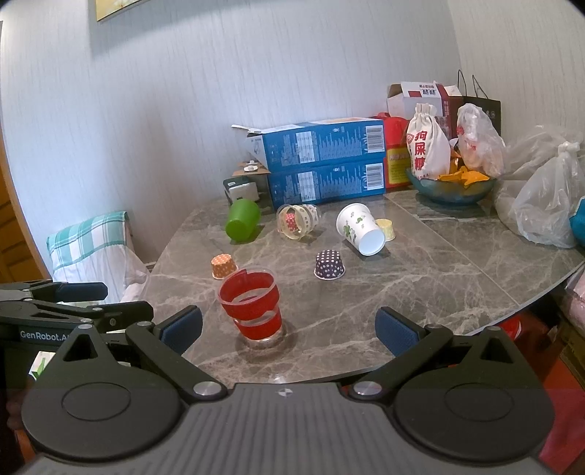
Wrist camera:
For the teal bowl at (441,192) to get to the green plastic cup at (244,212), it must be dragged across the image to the left.
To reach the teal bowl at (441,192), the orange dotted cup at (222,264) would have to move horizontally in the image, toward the right.
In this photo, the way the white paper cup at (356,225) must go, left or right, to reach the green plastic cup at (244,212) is left.
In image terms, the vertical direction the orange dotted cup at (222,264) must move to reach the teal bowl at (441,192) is up.
